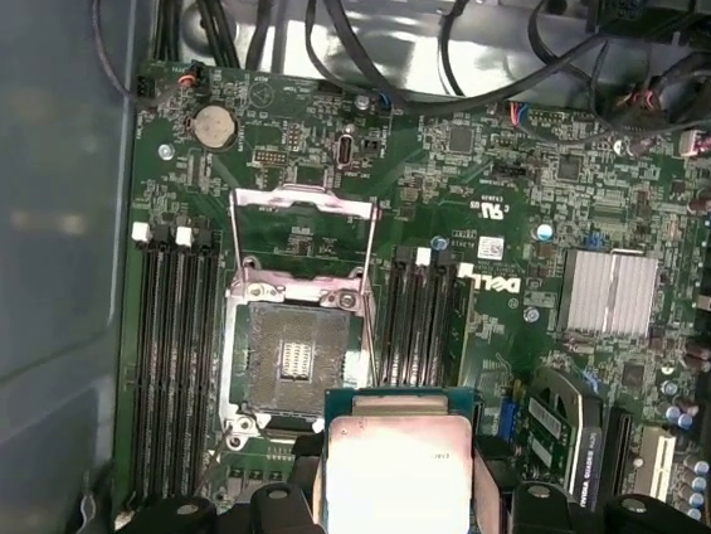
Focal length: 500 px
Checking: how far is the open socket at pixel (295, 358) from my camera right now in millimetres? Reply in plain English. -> That's 259 mm.
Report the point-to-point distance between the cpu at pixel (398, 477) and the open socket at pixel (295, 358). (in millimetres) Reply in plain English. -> Somewhere around 127 mm.
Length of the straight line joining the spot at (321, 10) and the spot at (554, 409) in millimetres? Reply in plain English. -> roughly 228 mm
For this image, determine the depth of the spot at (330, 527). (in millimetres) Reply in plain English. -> 143 mm from the camera.
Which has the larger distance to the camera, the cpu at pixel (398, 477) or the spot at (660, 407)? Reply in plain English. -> The spot at (660, 407).
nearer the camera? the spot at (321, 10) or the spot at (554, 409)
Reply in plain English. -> That would be the spot at (554, 409).
